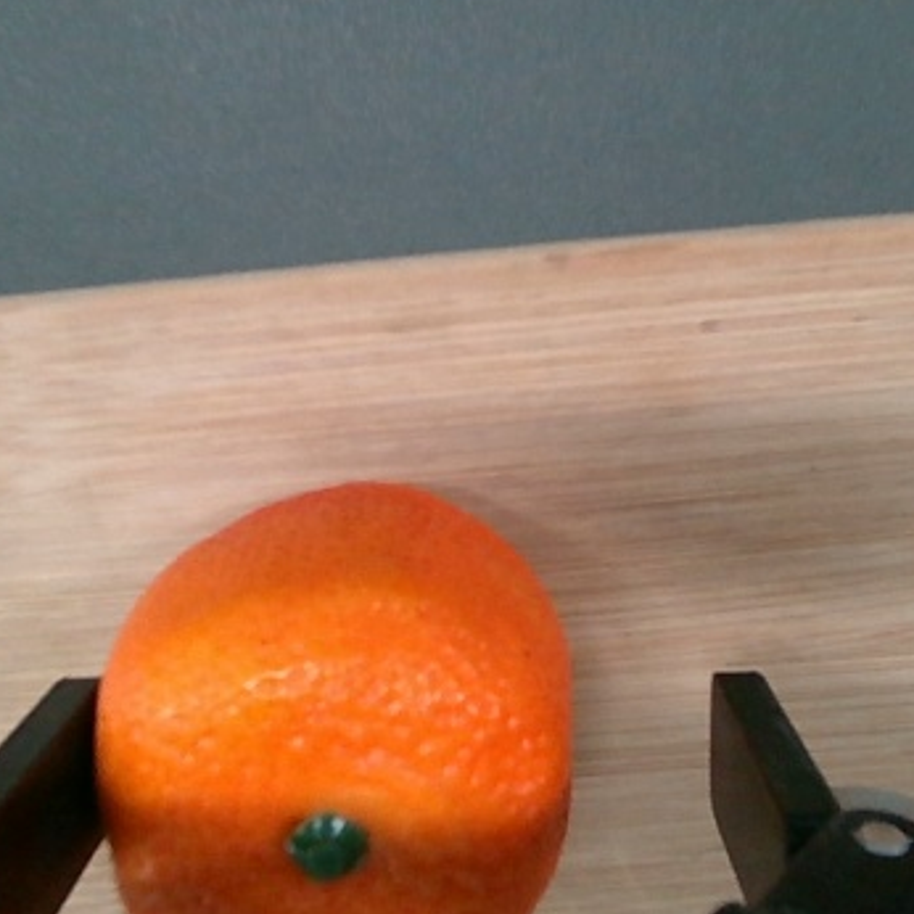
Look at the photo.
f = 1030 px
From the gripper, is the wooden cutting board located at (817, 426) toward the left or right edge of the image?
right

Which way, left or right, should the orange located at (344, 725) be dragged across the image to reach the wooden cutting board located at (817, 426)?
right

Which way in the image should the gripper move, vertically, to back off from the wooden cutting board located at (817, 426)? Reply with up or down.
down

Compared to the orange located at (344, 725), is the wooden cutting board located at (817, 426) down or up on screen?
up

